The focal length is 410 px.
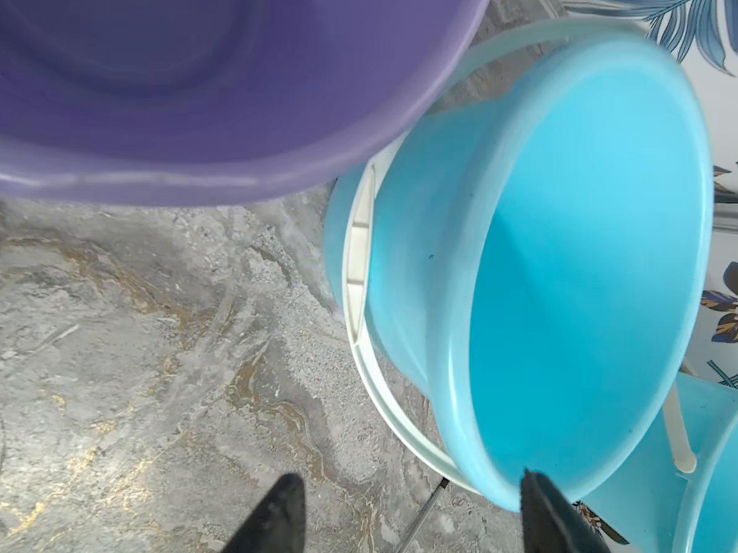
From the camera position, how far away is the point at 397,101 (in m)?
0.12

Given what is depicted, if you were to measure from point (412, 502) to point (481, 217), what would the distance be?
0.35 meters

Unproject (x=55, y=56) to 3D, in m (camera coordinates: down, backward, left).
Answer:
(-0.099, -0.218, 0.149)

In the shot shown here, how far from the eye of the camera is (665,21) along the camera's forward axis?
0.34 m

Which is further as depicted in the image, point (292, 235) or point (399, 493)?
point (399, 493)

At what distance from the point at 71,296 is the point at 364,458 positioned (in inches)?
9.36

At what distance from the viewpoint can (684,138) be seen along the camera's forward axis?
0.651 ft

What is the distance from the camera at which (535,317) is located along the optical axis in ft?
1.02

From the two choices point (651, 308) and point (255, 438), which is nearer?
point (651, 308)

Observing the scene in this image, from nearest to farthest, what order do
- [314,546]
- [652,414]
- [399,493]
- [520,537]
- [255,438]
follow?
[652,414] < [255,438] < [314,546] < [399,493] < [520,537]

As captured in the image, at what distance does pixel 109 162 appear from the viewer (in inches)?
3.77

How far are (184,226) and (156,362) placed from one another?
75mm

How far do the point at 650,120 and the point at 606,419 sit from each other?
16.8 cm

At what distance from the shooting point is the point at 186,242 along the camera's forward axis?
0.25 meters

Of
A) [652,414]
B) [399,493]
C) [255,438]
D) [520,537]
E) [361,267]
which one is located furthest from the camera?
[520,537]

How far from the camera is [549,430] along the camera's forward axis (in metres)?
0.25

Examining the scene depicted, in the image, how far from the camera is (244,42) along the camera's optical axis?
25.1 centimetres

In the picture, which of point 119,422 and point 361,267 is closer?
point 361,267

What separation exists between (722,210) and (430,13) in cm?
63.8

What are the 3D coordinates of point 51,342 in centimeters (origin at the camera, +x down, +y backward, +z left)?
(3.1, -22.9, 15.7)

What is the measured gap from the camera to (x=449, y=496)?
16.84 inches

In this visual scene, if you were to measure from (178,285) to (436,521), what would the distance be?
0.34m

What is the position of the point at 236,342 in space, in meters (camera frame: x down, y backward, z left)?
(0.039, -0.277, 0.082)
